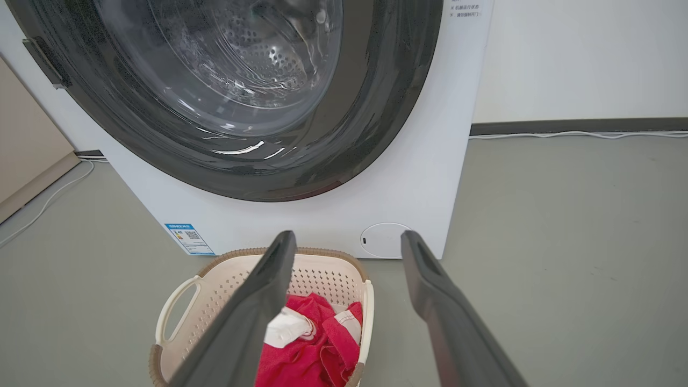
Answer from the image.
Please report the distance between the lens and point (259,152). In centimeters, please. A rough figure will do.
About 38 cm.
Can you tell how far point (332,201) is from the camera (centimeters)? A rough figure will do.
Looks like 46 cm.
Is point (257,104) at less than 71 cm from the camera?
Yes
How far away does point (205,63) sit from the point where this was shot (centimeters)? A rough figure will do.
Roughly 36 cm.
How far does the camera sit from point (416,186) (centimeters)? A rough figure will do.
Close to 42 cm.
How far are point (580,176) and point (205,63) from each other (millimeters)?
Estimated: 870 mm.
